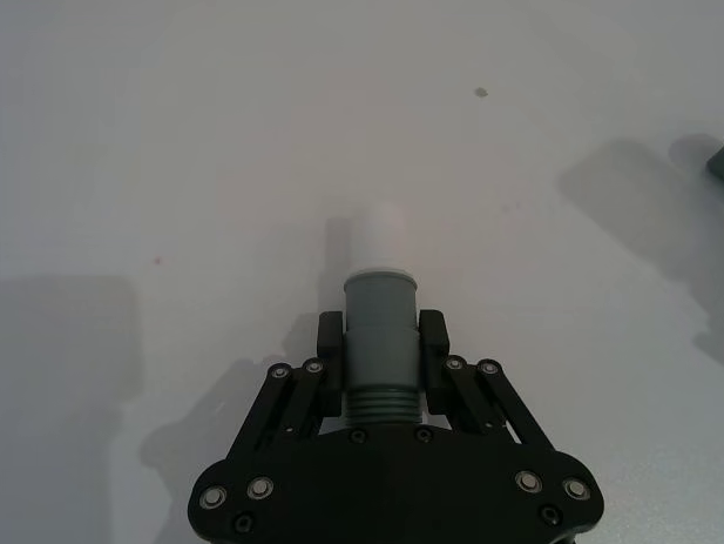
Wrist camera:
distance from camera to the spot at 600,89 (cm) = 20.2
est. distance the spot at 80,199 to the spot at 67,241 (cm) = 1.5
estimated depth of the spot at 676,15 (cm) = 22.9
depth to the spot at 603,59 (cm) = 20.9
